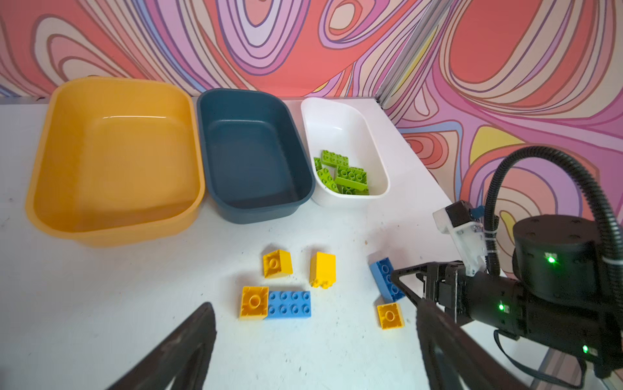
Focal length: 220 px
A rope from the camera is just long enough to reach the lime green lego at (x=332, y=159). Would it reach the square yellow brick at (x=277, y=260) too? Yes.
Would it be accurate to say the lime green lego at (x=332, y=159) is farther from the camera than the square yellow brick at (x=277, y=260)? Yes.
If the items were listed from top to bottom as they appear in the image, would the lime green lego at (x=332, y=159) come before the square yellow brick at (x=277, y=260)? Yes.
